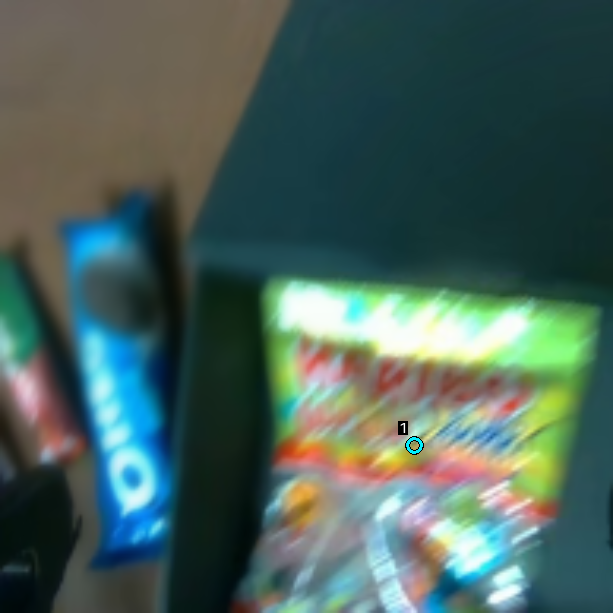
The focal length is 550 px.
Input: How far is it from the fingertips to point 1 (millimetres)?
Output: about 156 millimeters
